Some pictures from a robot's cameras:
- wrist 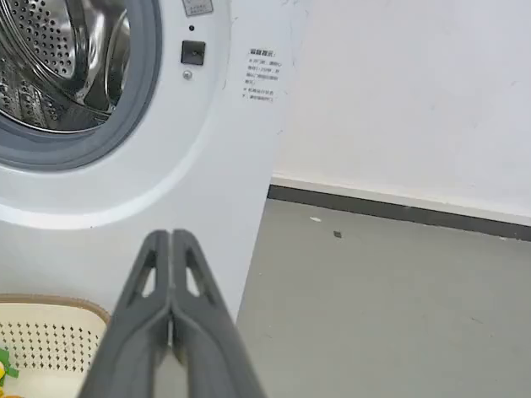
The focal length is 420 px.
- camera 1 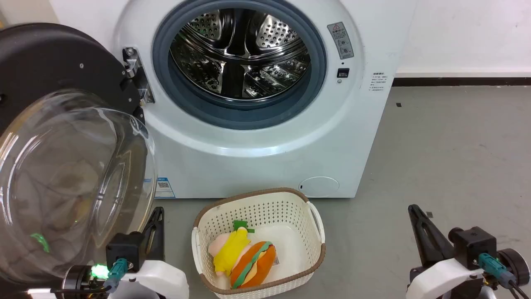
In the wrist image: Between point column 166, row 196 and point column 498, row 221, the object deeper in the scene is point column 498, row 221.
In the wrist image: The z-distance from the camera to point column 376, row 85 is 36.5 inches.
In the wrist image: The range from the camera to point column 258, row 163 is 17.7 inches.
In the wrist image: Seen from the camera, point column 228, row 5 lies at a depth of 14.7 inches.
